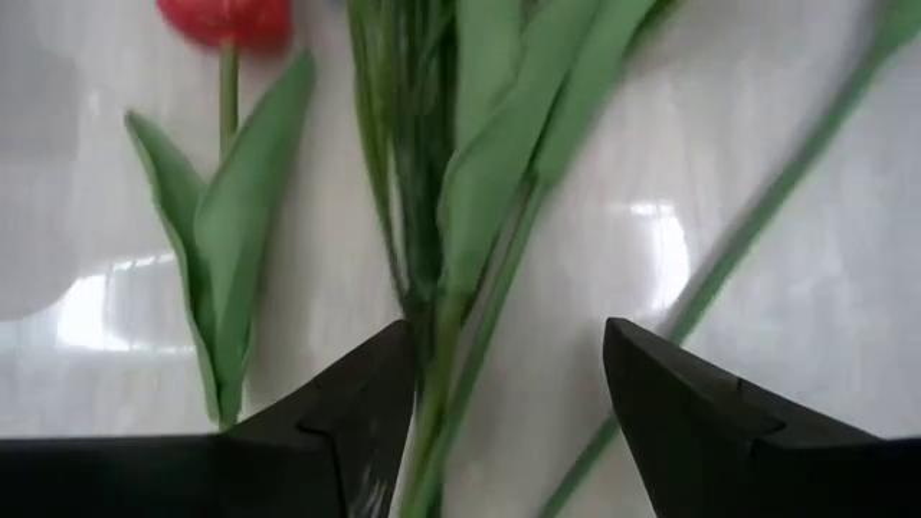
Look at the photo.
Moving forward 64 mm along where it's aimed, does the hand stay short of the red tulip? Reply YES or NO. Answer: NO
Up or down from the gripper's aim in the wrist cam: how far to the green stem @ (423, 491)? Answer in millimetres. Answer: down 37 mm
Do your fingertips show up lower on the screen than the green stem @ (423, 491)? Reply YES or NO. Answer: NO
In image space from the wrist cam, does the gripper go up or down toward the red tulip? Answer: up
